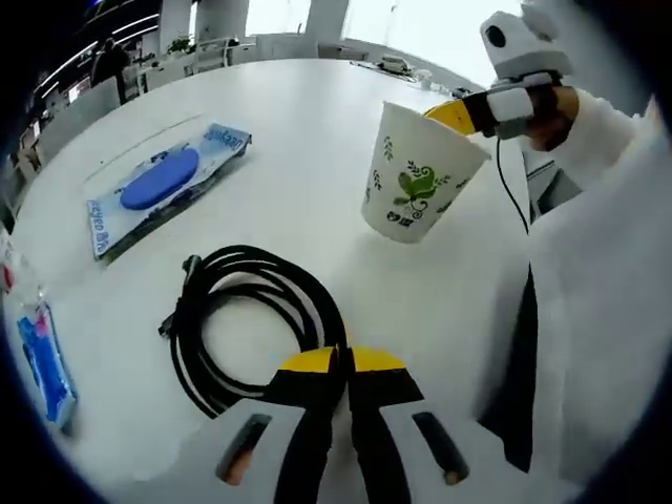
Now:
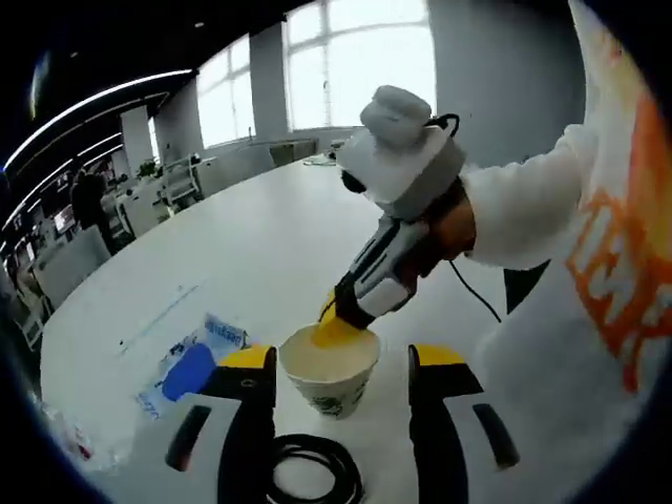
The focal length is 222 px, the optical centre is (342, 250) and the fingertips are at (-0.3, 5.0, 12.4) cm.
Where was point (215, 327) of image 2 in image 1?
[216, 133]
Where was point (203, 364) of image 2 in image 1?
[182, 166]
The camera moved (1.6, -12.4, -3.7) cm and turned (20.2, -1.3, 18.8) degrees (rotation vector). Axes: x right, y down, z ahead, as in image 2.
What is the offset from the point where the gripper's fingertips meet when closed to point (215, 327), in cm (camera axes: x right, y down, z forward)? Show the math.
Match in image 1: (216, 133)
Lens distortion: too large to triangulate
Depth by eye ≈ 28.4 cm
Right of the camera ≈ -19.3 cm
Down from the camera ≈ 11.7 cm
From the fingertips = (right, down, depth) - fingertips = (-19.3, 11.7, 28.4) - (-0.3, 5.0, 12.4) = (-19.0, 6.7, 16.0) cm
Between the fingers? no
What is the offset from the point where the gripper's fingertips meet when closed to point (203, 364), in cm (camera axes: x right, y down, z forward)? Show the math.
Match in image 1: (182, 166)
Lens distortion: too large to triangulate
Depth by eye ≈ 23.6 cm
Right of the camera ≈ -19.6 cm
Down from the camera ≈ 16.2 cm
From the fingertips = (right, down, depth) - fingertips = (-19.6, 16.2, 23.6) - (-0.3, 5.0, 12.4) = (-19.3, 11.2, 11.2) cm
Between the fingers? no
